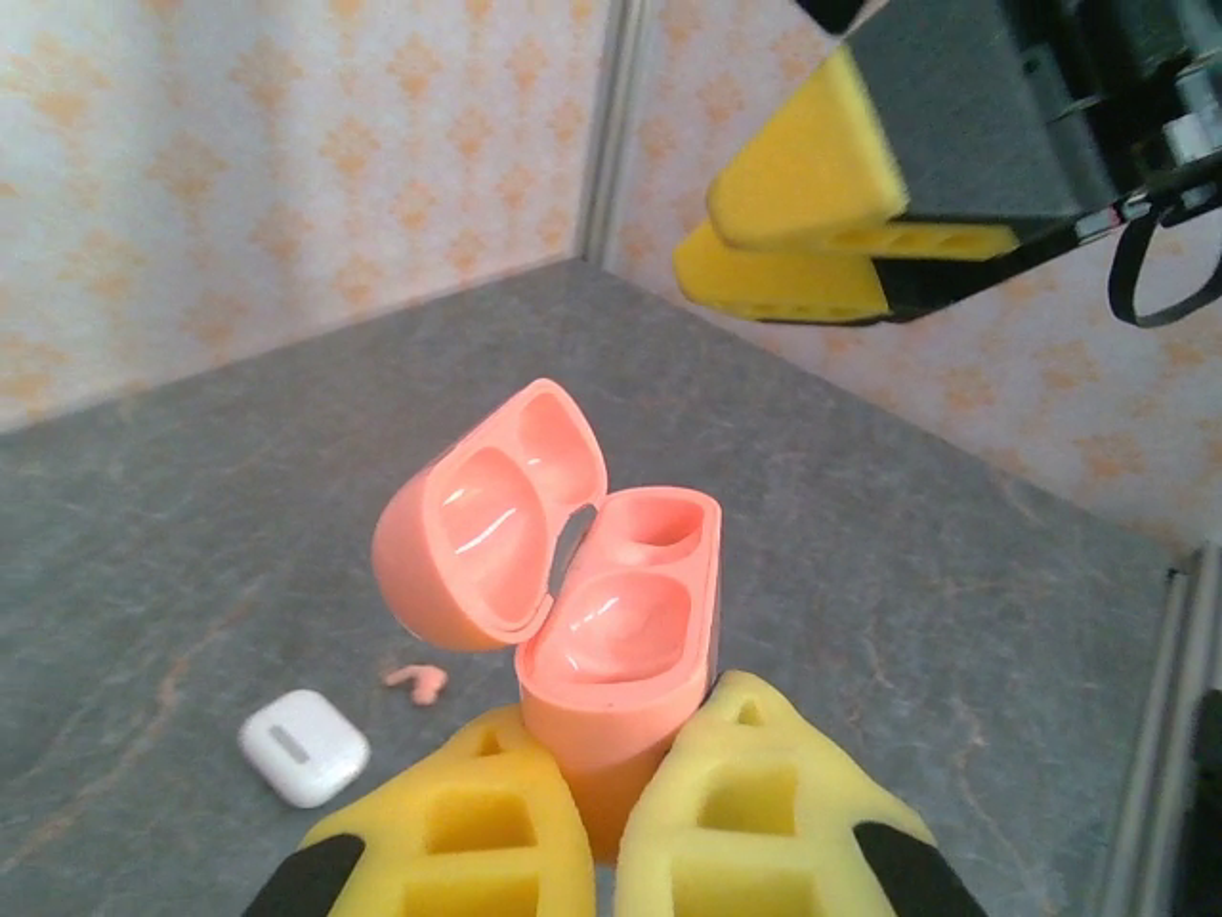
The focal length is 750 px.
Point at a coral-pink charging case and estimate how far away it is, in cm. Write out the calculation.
Position in the image: (613, 663)
Edge pixels: (459, 444), (689, 717)
Size in pixels = sqrt((689 - 459)^2 + (717 - 444)^2) = 357 px
Real size: about 3.9 cm
Depth = focal length * real size / size in pixels = 750 * 3.9 / 357 = 8.2 cm
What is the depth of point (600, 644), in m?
0.09
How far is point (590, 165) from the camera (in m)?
0.91
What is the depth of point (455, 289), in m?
0.83
